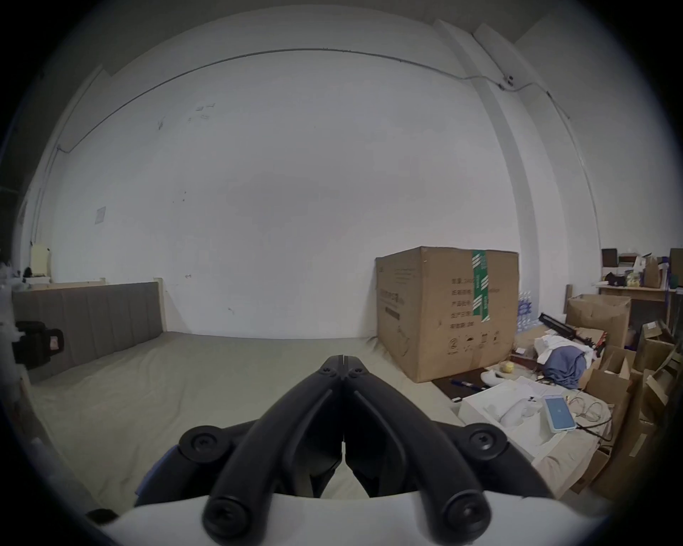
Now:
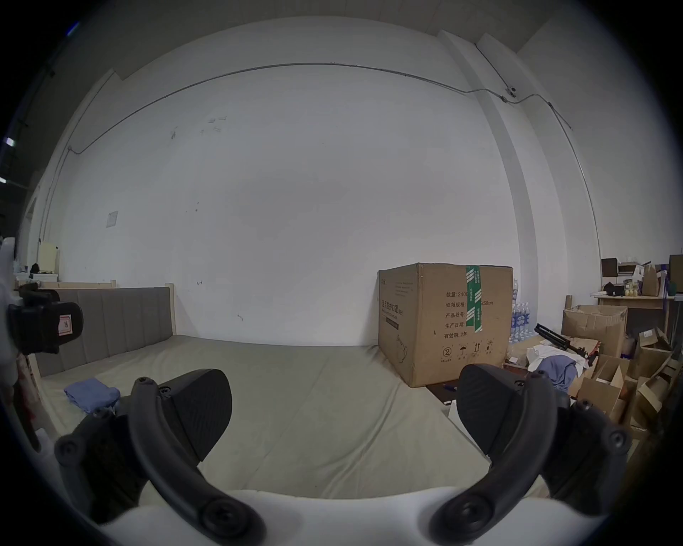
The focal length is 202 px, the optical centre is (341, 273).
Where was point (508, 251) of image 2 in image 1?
[508, 239]
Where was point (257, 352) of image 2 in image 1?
[249, 347]
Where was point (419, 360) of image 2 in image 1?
[424, 353]
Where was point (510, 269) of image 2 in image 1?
[516, 255]
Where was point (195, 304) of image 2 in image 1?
[185, 298]
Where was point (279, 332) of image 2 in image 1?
[272, 326]
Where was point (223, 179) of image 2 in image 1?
[211, 167]
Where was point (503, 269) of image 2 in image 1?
[509, 255]
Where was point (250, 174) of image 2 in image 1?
[239, 160]
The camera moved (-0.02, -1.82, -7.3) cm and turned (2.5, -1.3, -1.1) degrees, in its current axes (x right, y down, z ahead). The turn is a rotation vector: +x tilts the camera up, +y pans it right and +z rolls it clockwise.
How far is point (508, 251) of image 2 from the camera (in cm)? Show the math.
Same point in image 1: (508, 239)
Lens distortion: too large to triangulate
Depth ≈ 144.6 cm
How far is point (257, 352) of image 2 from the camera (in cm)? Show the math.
Same point in image 1: (249, 347)
Lens distortion: too large to triangulate
Depth ≈ 105.2 cm
